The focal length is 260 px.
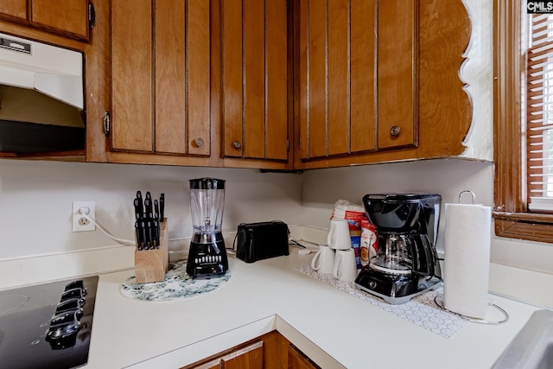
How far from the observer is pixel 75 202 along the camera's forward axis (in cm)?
103

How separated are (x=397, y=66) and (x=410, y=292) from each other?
2.34 ft

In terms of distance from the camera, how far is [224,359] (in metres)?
0.66

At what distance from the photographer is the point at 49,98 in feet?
2.85

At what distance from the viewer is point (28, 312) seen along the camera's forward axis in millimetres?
759

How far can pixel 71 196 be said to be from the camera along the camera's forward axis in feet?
3.36

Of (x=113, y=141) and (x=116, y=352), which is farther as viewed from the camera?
(x=113, y=141)

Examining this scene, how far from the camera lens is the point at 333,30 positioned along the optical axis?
1.02 metres

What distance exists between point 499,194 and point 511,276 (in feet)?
0.87

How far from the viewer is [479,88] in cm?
79

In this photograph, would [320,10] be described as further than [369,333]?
Yes

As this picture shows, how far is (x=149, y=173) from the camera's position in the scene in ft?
3.89

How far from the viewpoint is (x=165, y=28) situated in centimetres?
93

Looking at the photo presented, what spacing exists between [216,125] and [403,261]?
0.87 metres

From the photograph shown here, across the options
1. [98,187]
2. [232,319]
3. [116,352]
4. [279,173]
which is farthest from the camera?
[279,173]

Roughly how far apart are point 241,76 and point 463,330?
44.3 inches

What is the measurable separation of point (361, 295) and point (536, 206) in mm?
628

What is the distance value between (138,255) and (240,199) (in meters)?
0.62

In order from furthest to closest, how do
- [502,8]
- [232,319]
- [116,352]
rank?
[502,8] > [232,319] > [116,352]

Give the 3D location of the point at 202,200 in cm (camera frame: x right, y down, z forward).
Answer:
(-35, 8, 123)

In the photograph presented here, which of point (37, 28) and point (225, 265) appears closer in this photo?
point (37, 28)

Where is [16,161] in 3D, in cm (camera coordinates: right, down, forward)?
(-94, -8, 93)

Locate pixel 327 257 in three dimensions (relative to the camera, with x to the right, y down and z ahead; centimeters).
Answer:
(21, 30, 104)
